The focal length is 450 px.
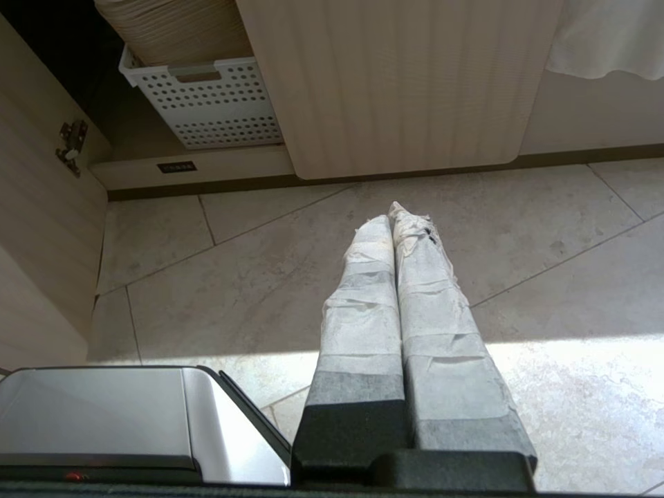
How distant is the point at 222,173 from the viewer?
0.898m

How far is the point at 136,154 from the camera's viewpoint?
0.944m

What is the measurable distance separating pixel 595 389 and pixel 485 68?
50.7 centimetres

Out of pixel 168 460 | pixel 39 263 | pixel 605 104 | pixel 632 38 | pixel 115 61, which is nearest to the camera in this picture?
pixel 168 460

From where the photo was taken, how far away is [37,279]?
77.8cm

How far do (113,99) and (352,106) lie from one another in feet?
2.092

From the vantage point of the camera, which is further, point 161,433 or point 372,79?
point 372,79

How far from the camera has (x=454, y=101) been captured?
0.696 m

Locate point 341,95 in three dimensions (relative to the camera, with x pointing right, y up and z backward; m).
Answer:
(0.017, 0.240, -0.694)

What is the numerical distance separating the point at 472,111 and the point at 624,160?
0.370 m

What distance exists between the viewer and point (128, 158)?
886mm

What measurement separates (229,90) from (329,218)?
11.57 inches

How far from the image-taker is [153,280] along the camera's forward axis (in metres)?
0.881

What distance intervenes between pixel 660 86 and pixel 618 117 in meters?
0.074

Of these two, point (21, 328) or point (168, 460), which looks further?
point (21, 328)

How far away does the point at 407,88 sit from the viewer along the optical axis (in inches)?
26.68

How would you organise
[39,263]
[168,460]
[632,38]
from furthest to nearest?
[39,263] → [632,38] → [168,460]

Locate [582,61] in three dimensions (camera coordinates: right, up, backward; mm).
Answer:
(366, 275, -625)

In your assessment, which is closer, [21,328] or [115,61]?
[21,328]

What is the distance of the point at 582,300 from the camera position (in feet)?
2.348

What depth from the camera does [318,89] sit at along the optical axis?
687 mm

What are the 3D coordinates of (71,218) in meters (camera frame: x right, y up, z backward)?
(-0.479, 0.057, -0.847)

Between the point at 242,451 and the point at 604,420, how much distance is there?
0.519 metres
